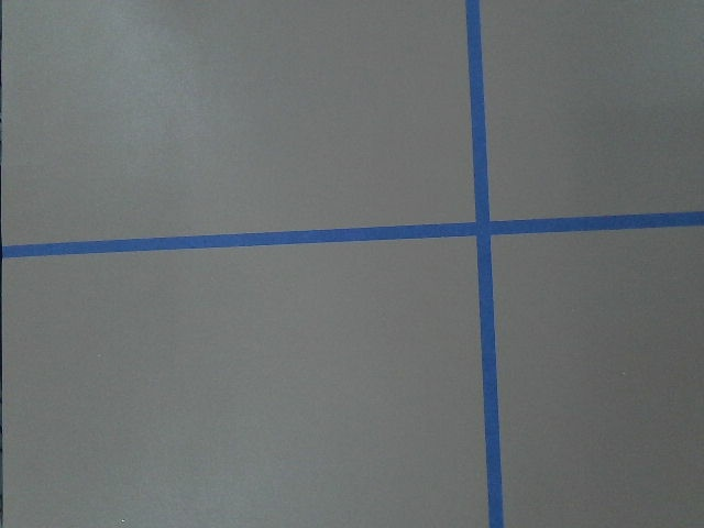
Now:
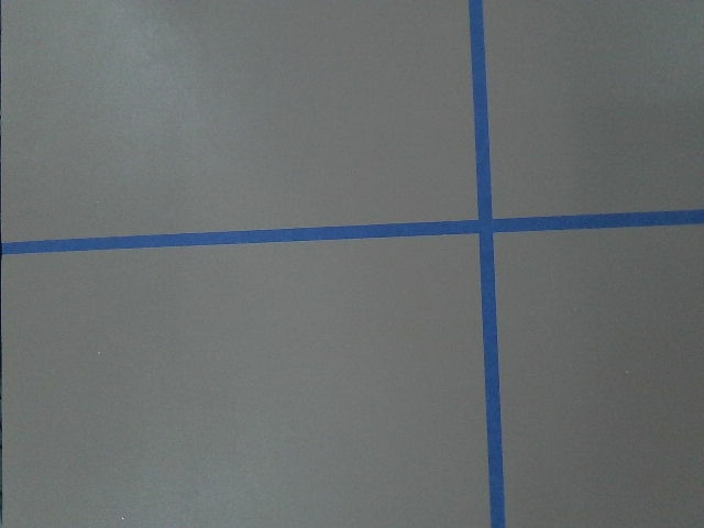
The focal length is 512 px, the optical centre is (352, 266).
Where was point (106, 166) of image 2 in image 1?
[105, 170]
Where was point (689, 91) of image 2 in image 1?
[684, 94]
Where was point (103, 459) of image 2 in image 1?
[103, 461]
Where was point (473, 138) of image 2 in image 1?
[470, 140]
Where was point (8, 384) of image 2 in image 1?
[8, 387]
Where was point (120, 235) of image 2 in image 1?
[120, 239]
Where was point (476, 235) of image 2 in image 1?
[474, 238]
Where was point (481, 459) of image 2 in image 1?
[479, 460]
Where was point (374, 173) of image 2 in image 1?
[372, 176]
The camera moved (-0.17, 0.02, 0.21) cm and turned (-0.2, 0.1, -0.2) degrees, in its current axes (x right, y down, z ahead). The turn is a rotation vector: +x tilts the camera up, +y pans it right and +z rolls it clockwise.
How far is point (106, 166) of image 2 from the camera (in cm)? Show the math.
Match in image 1: (105, 170)
Lens distortion: small
With the camera's turn undone = (105, 170) rotated by (0.2, -0.1, 0.2) degrees = (104, 167)
Shift in x = 104 - 106 = -2 px, too small to triangulate
Depth ≈ 41.5 cm
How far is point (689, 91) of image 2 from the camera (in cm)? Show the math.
Match in image 1: (684, 94)
Lens distortion: small
With the camera's turn undone = (684, 94) rotated by (0.2, -0.1, 0.2) degrees = (684, 93)
Shift in x = 684 - 689 = -5 px, too small to triangulate
Depth ≈ 35.4 cm
